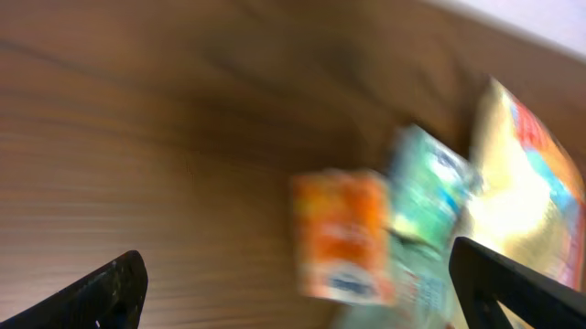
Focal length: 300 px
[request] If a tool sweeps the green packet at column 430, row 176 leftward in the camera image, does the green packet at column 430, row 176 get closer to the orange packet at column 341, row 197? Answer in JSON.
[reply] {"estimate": "yes"}
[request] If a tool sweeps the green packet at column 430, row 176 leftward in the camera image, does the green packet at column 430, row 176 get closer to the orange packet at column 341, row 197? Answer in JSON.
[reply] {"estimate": "yes"}
